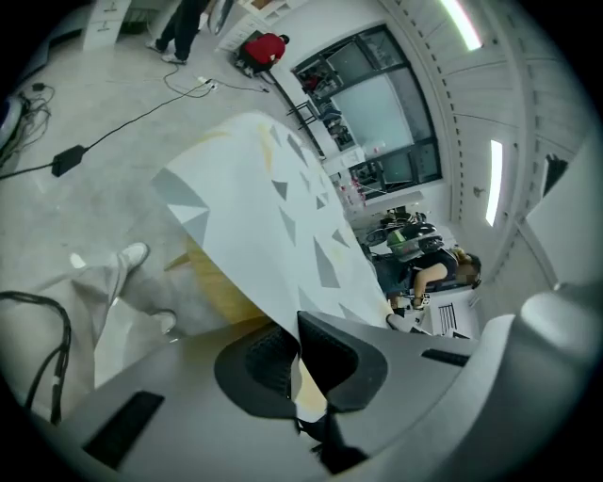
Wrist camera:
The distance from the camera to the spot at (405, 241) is 0.9 m.
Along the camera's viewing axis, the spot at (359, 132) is 2.5 m out.
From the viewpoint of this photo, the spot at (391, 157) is 2.7 m away.
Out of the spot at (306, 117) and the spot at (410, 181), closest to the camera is the spot at (306, 117).
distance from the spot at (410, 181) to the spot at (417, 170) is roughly 0.3 m
